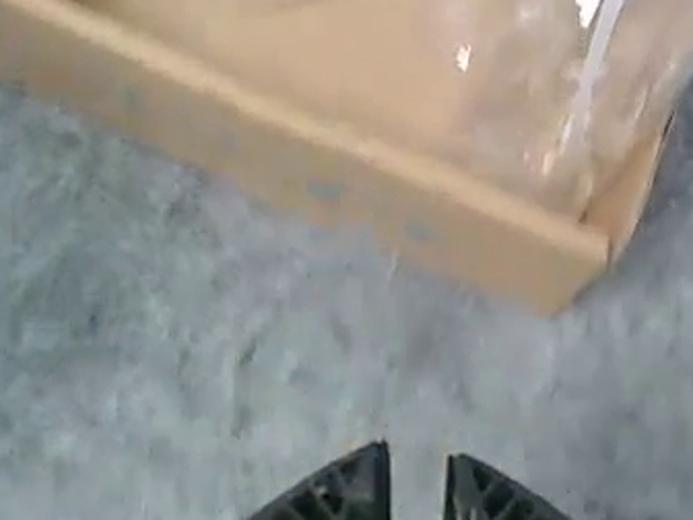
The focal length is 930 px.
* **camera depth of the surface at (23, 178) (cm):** 24.9
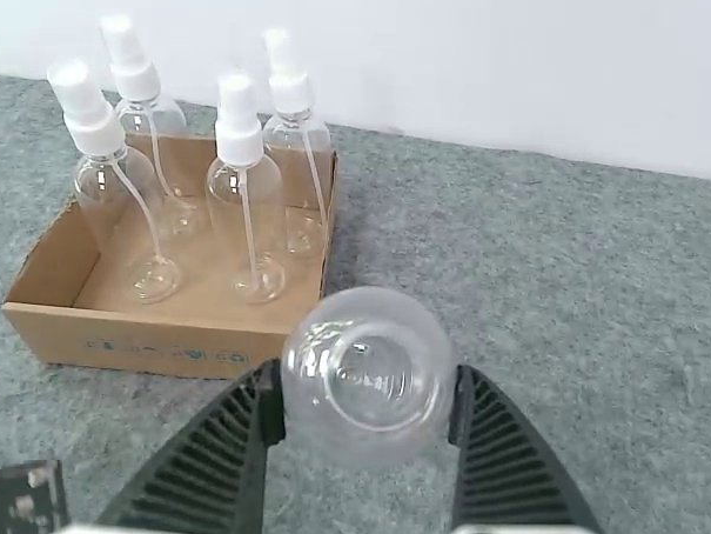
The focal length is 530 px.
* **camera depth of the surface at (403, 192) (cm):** 41.8
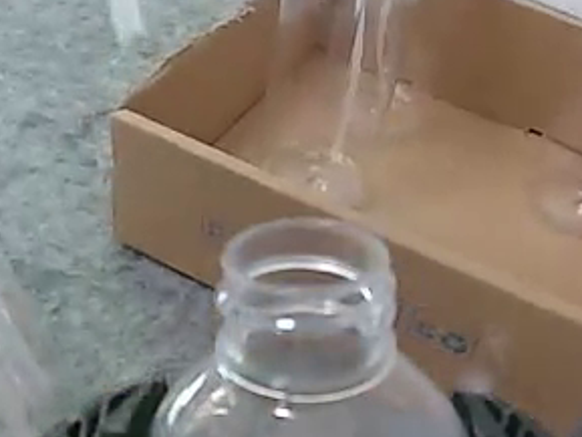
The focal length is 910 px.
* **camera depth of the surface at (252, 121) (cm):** 35.3
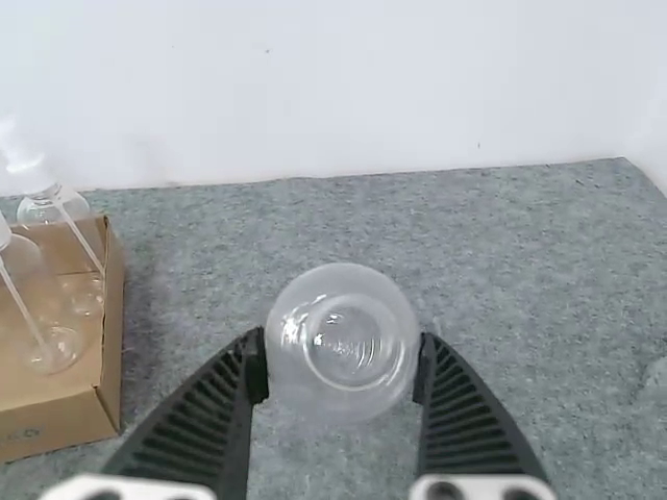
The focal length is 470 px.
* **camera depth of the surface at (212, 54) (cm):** 40.3
